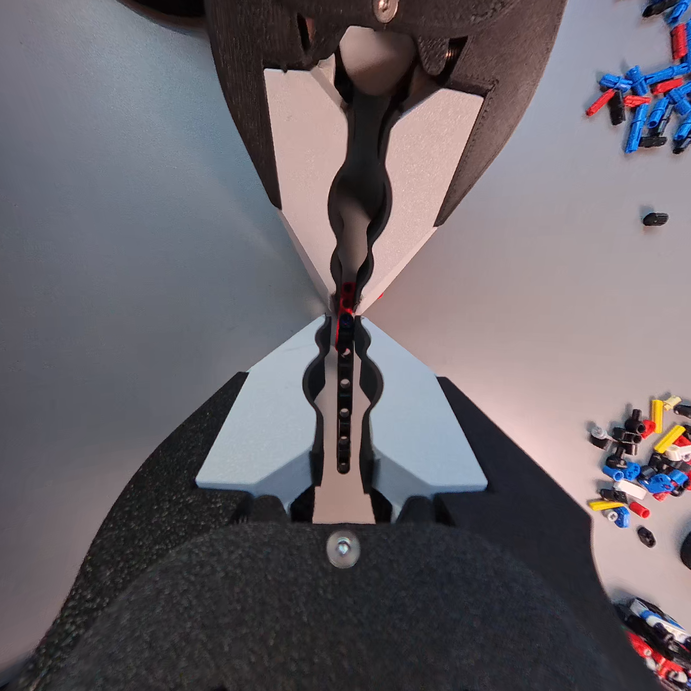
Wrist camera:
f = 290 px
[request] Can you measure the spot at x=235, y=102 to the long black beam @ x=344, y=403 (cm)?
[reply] approx 12.5 cm
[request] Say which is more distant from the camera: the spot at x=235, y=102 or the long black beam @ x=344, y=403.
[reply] Probably the long black beam @ x=344, y=403.
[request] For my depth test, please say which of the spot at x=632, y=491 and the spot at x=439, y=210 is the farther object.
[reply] The spot at x=632, y=491 is the farther one.
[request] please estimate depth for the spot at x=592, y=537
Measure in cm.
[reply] Roughly 21.2 cm from the viewpoint.
